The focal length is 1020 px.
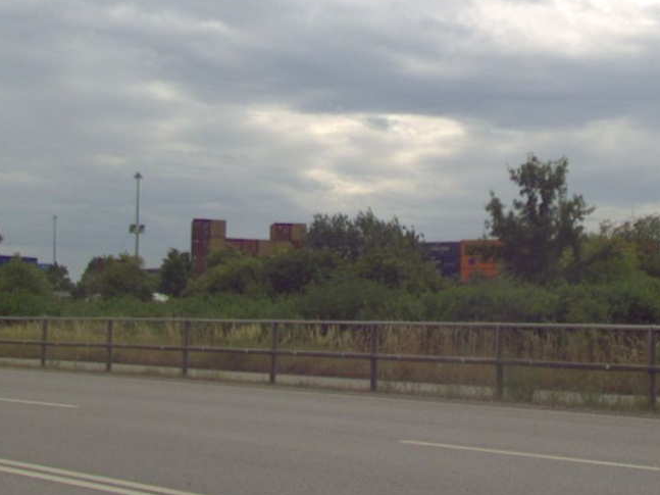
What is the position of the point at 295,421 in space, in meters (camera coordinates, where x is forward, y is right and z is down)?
(12.72, -0.42, 2.12)

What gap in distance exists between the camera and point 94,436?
37.4 ft

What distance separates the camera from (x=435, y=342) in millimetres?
24136

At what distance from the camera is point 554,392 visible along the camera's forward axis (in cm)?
1545

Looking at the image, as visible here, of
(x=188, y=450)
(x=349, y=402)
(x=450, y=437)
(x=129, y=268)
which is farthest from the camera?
(x=129, y=268)

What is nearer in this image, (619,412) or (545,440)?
(545,440)

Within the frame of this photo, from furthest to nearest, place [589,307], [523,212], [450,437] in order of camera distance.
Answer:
[523,212], [589,307], [450,437]

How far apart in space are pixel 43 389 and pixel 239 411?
5.74 m

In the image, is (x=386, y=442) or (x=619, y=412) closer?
(x=386, y=442)

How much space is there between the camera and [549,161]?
145 feet

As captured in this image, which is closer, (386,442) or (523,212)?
(386,442)

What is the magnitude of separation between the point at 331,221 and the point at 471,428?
55.8 m

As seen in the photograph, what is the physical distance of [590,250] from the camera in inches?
1816

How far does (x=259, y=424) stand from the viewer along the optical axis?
12.6 m

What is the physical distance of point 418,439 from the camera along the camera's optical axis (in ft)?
36.0

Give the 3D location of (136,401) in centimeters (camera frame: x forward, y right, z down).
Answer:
(1553, -292, 228)

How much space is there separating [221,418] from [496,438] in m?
3.89

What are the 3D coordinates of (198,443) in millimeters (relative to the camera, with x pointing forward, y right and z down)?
(10693, -1371, 2001)

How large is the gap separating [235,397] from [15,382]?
19.1 ft

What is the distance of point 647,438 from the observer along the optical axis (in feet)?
35.2

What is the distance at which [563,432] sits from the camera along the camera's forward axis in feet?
37.8

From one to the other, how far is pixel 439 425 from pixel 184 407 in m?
4.14

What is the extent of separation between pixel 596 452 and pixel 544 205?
35.1m
